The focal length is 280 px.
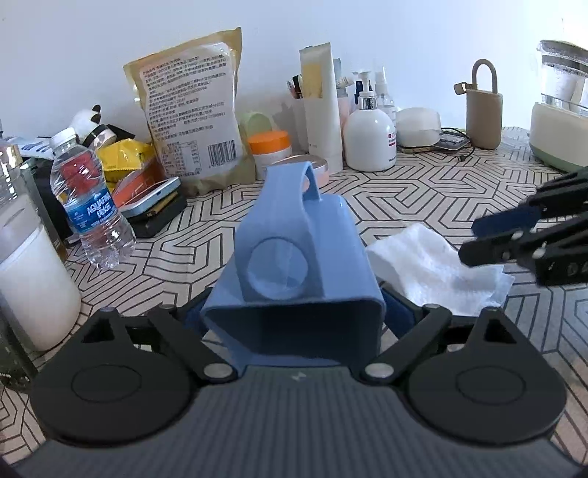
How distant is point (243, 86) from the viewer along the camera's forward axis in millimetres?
443

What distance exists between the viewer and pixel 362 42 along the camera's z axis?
0.437m

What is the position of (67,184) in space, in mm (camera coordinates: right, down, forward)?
(-234, -45, 205)

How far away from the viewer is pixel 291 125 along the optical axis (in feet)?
1.587

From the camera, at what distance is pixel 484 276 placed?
0.530 feet

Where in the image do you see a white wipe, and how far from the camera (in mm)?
(434, 268), 183 mm

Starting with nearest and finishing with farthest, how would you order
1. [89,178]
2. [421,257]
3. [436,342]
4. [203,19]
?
[436,342] → [421,257] → [89,178] → [203,19]

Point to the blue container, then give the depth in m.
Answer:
(294, 235), 0.078 m

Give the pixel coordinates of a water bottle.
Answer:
[92,206]

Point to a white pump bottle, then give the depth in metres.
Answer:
(369,135), 0.347 metres

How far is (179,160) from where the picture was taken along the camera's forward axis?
1.161ft

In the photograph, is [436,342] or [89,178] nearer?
[436,342]

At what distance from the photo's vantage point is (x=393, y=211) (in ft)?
0.895

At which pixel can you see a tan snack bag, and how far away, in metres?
(191, 121), 0.334 metres

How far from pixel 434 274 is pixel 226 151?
0.299 meters

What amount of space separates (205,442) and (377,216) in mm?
259

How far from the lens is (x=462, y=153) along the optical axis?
15.96 inches

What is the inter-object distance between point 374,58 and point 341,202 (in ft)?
1.479

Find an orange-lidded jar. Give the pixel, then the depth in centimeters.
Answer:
(270, 147), 37.5 centimeters

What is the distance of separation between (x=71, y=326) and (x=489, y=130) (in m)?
0.661

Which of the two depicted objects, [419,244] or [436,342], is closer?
[436,342]

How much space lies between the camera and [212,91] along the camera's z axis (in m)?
0.322

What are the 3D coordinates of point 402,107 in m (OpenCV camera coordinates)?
(0.225, -0.255, 0.512)
